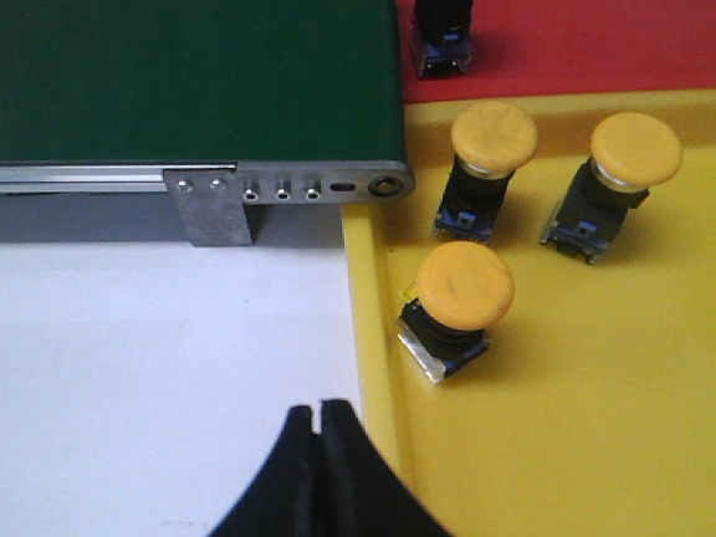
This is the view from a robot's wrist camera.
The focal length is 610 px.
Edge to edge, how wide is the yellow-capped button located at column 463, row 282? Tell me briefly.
Around 37 mm across.
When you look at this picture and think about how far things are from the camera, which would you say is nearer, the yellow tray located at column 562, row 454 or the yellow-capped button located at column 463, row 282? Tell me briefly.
Looks like the yellow-capped button.
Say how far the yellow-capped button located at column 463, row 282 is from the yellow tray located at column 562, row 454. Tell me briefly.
Somewhere around 105 mm.
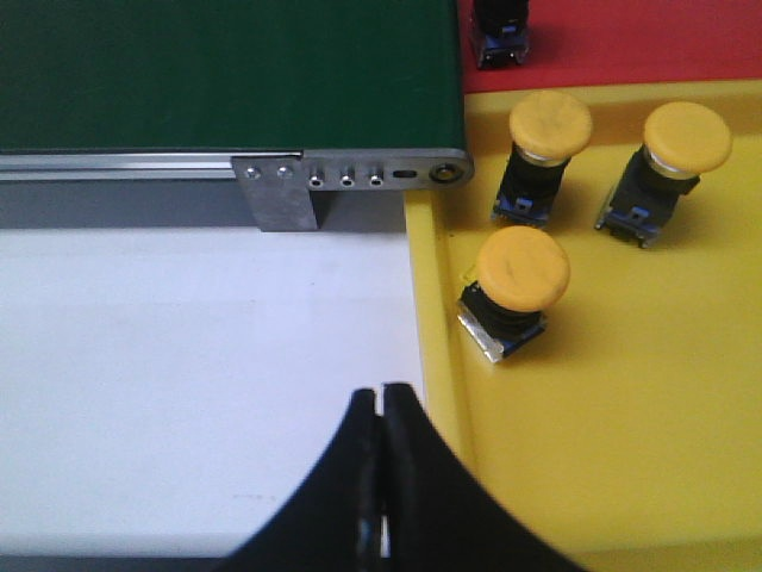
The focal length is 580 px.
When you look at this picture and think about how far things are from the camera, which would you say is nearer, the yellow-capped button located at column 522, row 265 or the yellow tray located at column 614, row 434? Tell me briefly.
Looks like the yellow-capped button.
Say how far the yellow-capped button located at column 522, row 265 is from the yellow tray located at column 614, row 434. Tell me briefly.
Somewhere around 106 mm.
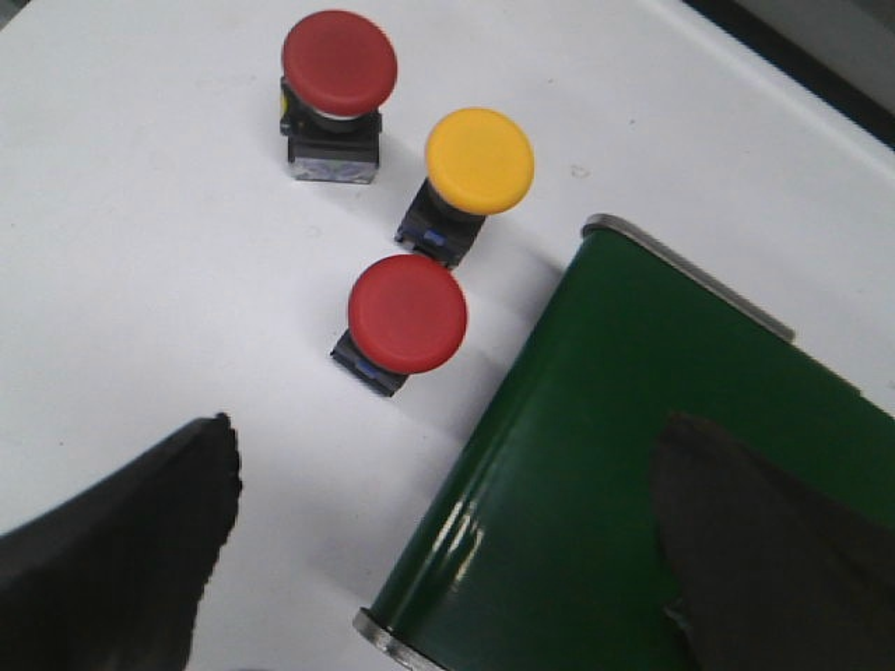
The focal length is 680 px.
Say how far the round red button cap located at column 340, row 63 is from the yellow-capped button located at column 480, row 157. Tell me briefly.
Somewhere around 55 mm.
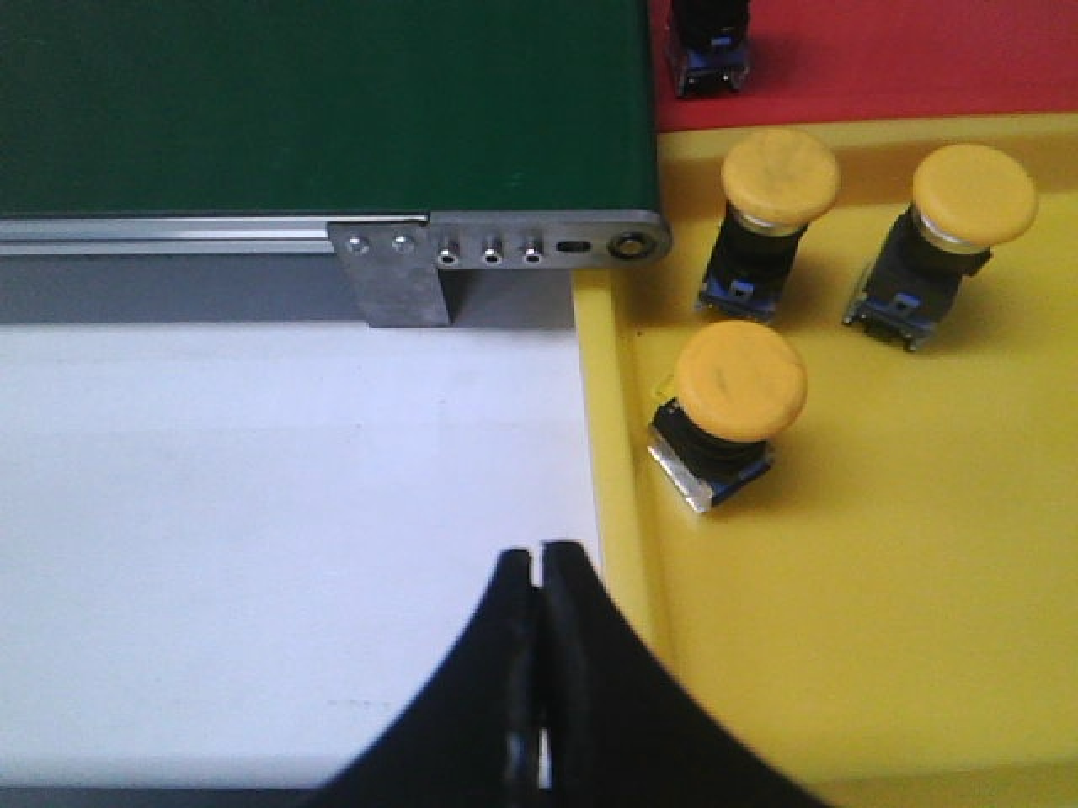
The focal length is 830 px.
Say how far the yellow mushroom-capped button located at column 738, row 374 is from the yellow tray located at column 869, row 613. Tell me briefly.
Somewhere around 106 mm.
